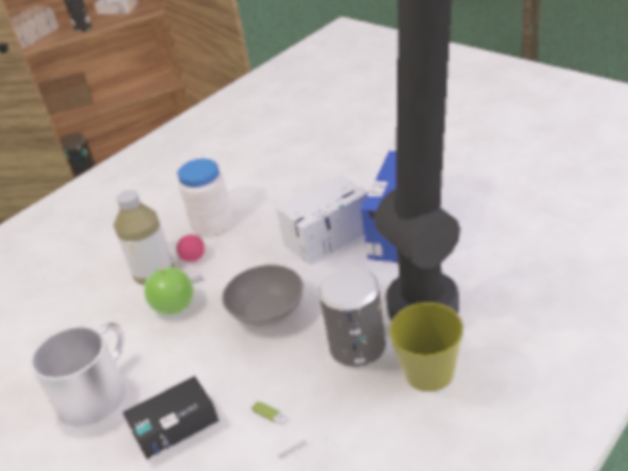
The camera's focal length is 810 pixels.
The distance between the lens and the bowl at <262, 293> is one hundred fifteen centimetres.
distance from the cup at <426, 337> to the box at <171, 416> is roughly thirty-two centimetres
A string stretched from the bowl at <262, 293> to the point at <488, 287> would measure thirty-two centimetres.
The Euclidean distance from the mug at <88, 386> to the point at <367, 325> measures thirty-four centimetres.
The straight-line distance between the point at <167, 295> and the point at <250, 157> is forty-one centimetres.
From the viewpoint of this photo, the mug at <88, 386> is ninety-eight centimetres away.
